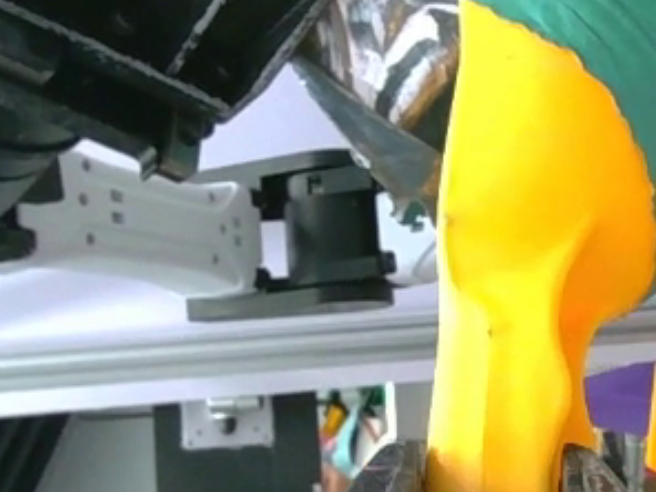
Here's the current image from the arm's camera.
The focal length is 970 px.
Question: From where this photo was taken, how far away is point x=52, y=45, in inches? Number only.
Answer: 10.5

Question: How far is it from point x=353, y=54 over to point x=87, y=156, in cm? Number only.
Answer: 21.7

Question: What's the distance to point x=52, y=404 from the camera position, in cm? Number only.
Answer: 95.7

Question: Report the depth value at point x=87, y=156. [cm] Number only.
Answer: 46.4

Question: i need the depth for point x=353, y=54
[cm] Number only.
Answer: 27.9

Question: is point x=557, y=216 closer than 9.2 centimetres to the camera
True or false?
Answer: false

